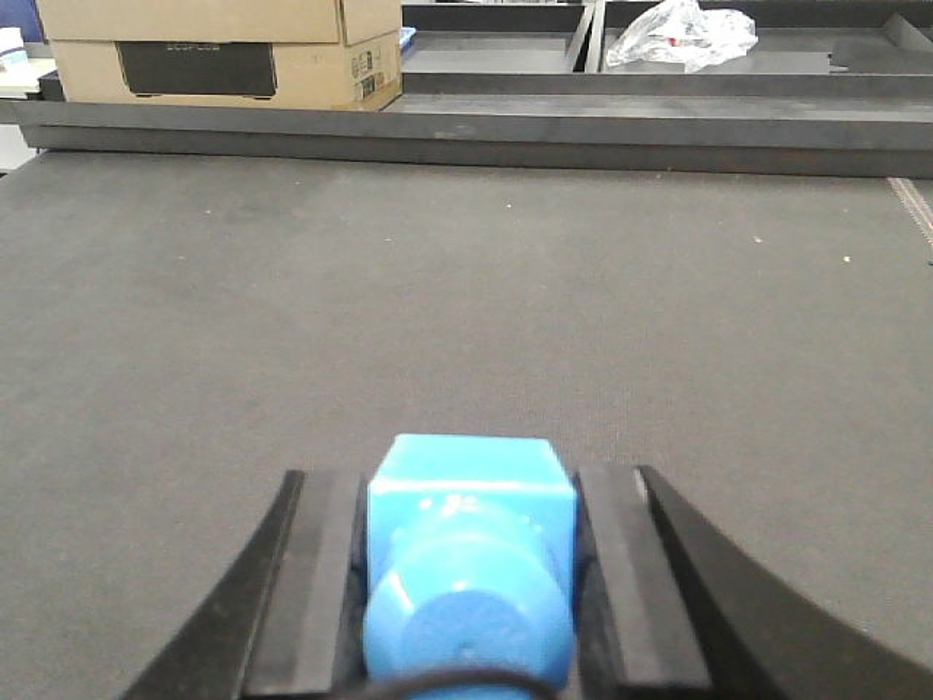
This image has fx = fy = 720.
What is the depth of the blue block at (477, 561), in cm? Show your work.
True span ≈ 2.9 cm
Opposite edges: (368, 558), (575, 564)
Apparent span = √((575 − 368)² + (564 − 558)²) = 207 px
Distance = focal length × true span ÷ apparent span = 720 × 2.9 ÷ 207 = 10.1 cm
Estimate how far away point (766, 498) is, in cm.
54.9
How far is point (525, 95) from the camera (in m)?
1.212
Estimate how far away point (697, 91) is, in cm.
117.8
